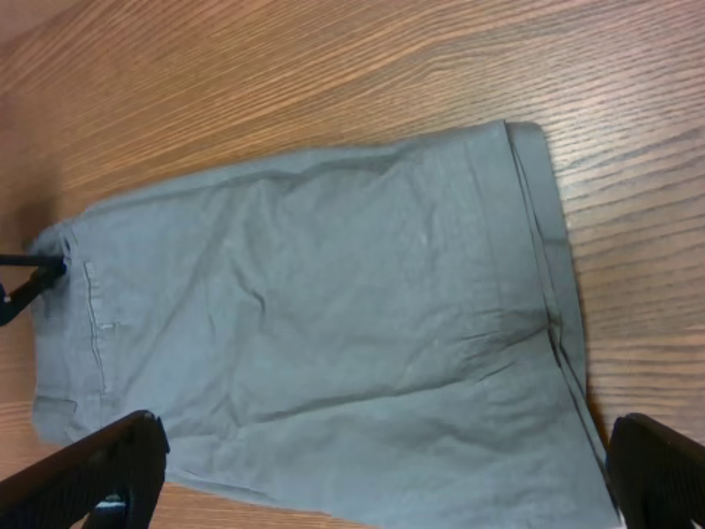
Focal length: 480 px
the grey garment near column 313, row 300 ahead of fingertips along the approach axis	26.6 centimetres
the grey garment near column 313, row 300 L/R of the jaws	Left
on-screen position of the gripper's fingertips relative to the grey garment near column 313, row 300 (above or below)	Below
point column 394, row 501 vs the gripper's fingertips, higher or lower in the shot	Lower
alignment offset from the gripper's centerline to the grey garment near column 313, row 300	6.1 centimetres to the left, then 11.7 centimetres down
